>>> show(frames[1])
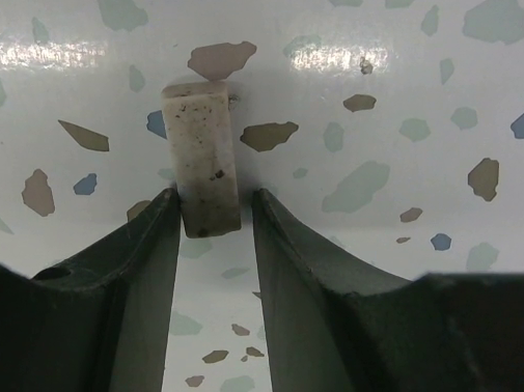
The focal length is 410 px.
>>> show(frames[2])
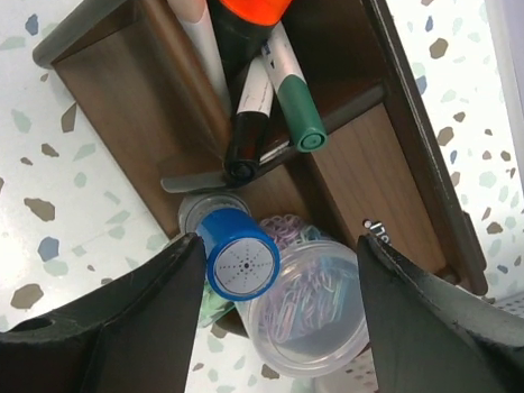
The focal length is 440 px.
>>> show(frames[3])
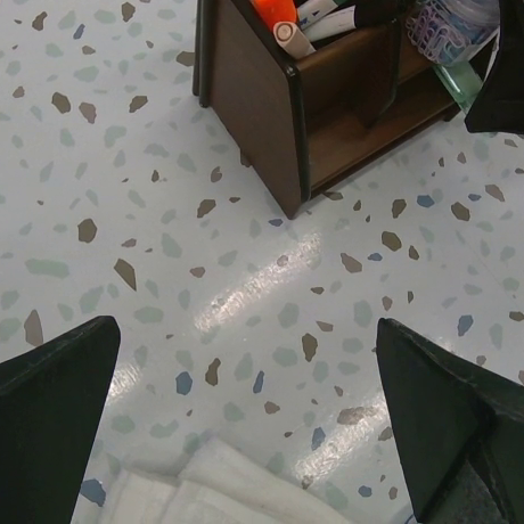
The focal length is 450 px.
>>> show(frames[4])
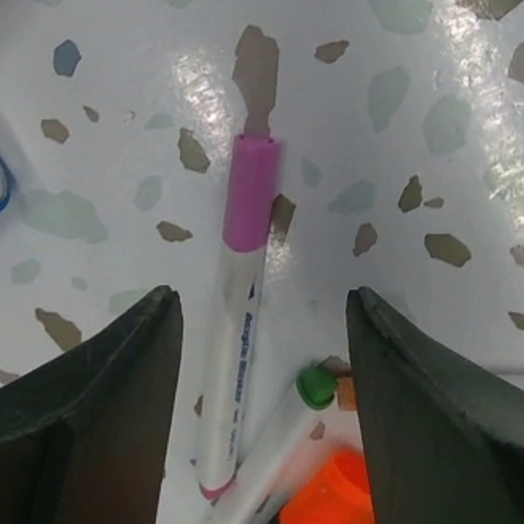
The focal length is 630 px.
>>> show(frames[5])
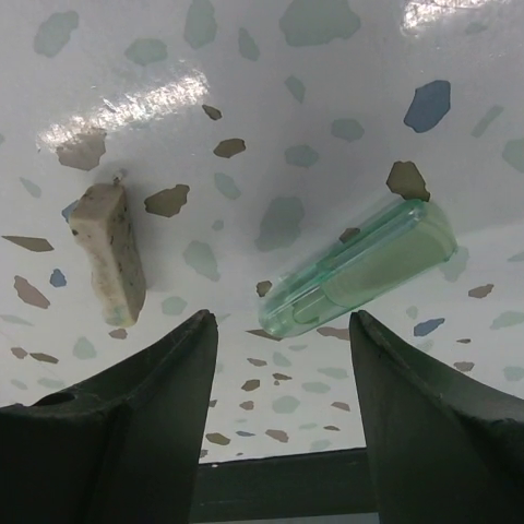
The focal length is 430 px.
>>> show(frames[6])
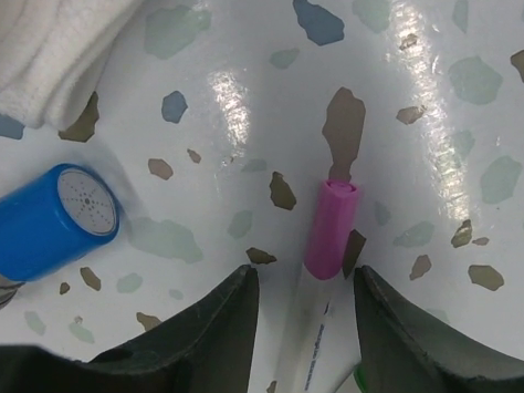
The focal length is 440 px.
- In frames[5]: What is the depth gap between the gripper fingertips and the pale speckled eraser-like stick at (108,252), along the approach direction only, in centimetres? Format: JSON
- {"estimate_cm": 1.3}
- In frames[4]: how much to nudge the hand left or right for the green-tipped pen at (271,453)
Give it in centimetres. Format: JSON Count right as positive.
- {"right_cm": 0.3}
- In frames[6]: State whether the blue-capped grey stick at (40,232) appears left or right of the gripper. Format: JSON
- {"estimate": "left"}
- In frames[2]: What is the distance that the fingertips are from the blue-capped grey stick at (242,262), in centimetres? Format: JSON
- {"estimate_cm": 1.7}
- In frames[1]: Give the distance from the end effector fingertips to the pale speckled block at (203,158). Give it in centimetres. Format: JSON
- {"estimate_cm": 2.4}
